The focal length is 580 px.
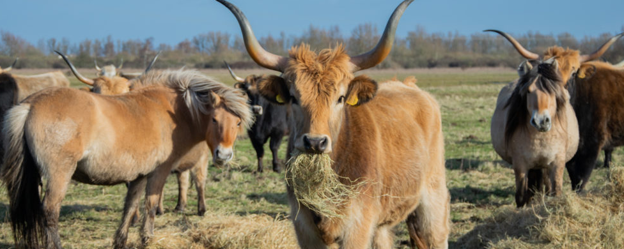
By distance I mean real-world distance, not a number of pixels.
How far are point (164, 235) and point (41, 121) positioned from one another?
6.32 ft

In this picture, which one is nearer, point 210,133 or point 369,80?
point 369,80

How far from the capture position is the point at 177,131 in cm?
700

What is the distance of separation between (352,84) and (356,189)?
2.47ft

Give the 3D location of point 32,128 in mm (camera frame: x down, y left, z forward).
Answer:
(40, 2705, 5557)

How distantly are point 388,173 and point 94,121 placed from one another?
3233 millimetres

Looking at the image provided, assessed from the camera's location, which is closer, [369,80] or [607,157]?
[369,80]

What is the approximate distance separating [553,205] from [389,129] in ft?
10.5

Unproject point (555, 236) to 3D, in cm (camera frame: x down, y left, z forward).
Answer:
(117, -253, 612)

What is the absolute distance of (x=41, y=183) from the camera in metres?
5.91

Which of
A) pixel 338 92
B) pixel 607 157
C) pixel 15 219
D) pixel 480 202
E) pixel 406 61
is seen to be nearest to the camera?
pixel 338 92

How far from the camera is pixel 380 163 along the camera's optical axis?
4.32 metres

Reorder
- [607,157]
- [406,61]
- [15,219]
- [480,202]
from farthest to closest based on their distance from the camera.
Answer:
[406,61] > [607,157] > [480,202] > [15,219]

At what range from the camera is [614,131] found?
9.34m

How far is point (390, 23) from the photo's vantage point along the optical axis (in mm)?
4257

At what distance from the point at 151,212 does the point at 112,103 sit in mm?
1344

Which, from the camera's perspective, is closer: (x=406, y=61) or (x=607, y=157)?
(x=607, y=157)

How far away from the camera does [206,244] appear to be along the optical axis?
21.0 feet

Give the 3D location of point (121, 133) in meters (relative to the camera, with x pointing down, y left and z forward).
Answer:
(0.10, 2.05, 6.19)

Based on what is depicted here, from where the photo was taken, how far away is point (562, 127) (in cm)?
784

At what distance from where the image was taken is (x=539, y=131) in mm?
7704

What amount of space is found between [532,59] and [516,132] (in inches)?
76.5

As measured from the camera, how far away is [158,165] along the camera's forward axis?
6.71 m
